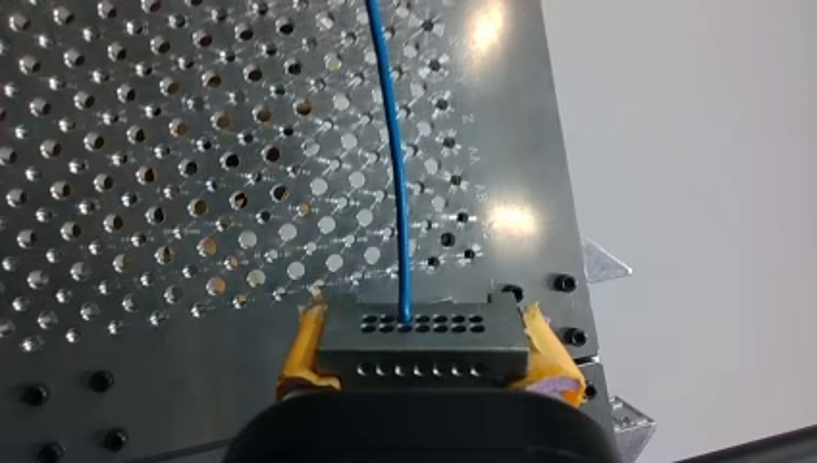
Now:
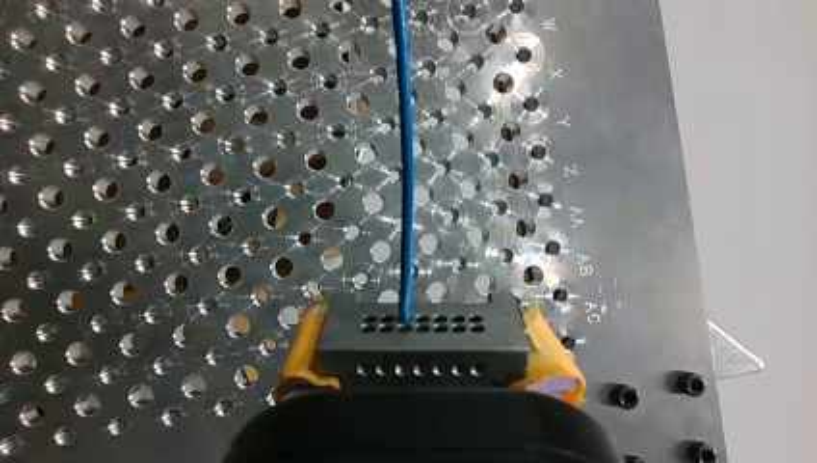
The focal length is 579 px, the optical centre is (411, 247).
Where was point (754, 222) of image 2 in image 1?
[621, 156]
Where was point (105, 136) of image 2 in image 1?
[89, 100]
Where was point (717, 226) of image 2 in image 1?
[591, 160]
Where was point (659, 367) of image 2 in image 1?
[540, 271]
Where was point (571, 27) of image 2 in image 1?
[464, 1]
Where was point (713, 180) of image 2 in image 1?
[588, 123]
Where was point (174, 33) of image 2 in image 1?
[140, 15]
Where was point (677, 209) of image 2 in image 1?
[553, 146]
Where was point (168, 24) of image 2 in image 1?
[135, 7]
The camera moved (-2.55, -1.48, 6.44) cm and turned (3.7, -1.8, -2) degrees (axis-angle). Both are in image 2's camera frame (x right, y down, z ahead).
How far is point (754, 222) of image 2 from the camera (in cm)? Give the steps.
In image 1: (621, 156)
Lens distortion: small
Without the rotation = (621, 156) rotated by (-3.7, 1.8, 2) degrees = (643, 201)
Shift in x = 643 − 754 = -111 px
Pixels from centre = 643 − 411 = 232 px
Depth = (focal length × move right − pixels from centre × move ahead) ÷ shift = (579 × (-2.55) − 232 × 6.44) ÷ (-111) = (-1476.45 − 1494.08) ÷ (-111) = -2970.53 ÷ (-111) = 26.8 cm
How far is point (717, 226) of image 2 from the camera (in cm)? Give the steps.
In image 1: (591, 160)
Lens distortion: small
Without the rotation = (591, 160) rotated by (-3.7, 1.8, 2) degrees = (612, 204)
Shift in x = 612 − 717 = -105 px
Pixels from centre = 612 − 411 = 201 px
Depth = (focal length × move right − pixels from centre × move ahead) ÷ shift = (579 × (-2.55) − 201 × 6.44) ÷ (-105) = (-1476.45 − 1294.44) ÷ (-105) = -2770.89 ÷ (-105) = 26.4 cm
